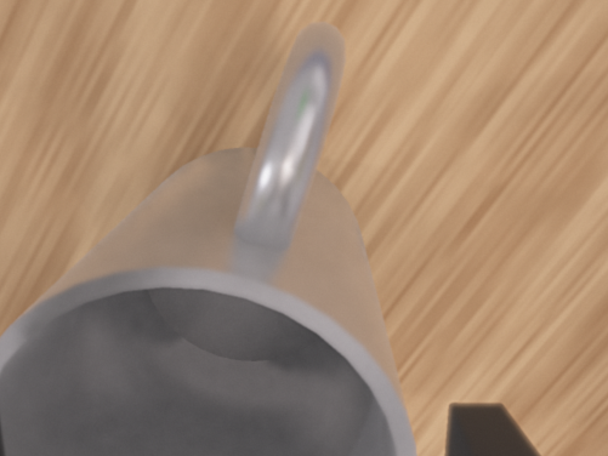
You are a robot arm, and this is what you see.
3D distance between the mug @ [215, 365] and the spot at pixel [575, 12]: 14.6 centimeters
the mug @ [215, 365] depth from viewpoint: 19.0 centimeters
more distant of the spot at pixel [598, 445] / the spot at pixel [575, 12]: the spot at pixel [598, 445]
